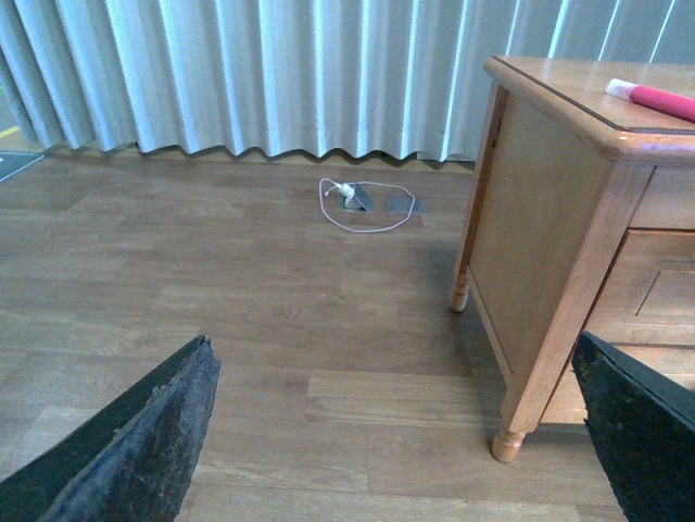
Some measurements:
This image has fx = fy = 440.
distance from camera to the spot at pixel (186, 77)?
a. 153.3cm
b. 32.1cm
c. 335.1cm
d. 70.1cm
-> a
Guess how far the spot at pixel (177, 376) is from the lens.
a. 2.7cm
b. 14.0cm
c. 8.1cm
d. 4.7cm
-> c
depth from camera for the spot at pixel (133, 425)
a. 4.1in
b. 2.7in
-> b
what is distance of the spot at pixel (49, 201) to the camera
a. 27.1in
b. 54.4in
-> b
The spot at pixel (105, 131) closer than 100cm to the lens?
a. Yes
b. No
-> b
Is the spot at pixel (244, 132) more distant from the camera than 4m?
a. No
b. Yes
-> a
